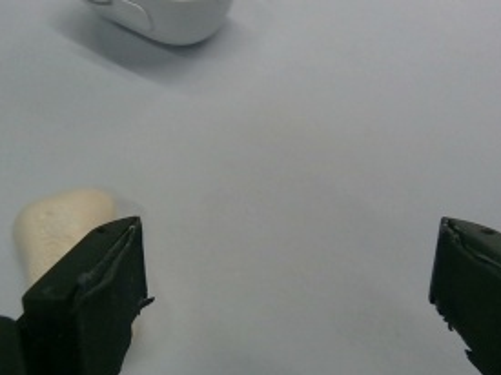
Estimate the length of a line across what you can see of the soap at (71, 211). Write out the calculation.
Real size ≈ 4.9 cm
Opposite edges: (18, 253), (100, 189)
Size in pixels = √((100 − 18)² + (253 − 189)²) = 104 px
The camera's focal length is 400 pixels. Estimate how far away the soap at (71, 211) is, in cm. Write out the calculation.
Distance = focal length × real size / size in pixels = 400 × 4.9 / 104 = 18.8 cm
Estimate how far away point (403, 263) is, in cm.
21.5
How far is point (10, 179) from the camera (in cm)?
24.0
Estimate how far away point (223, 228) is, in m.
0.22
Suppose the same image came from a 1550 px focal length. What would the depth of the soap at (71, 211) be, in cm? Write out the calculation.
Distance = focal length × real size / size in pixels = 1550 × 4.9 / 104 = 73.0 cm
